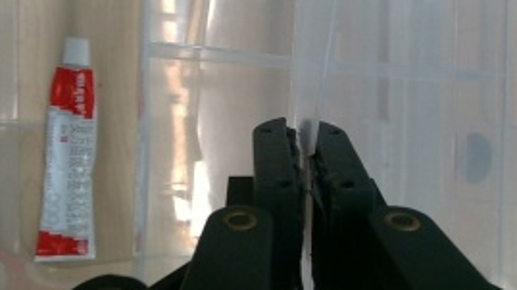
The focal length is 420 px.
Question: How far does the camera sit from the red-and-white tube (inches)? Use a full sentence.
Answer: The z-distance from the camera to the red-and-white tube is 9.5 inches.

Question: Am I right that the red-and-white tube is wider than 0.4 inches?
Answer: Yep.

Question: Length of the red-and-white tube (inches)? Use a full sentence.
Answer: From one end to the other, the red-and-white tube is roughly 5.2 inches.

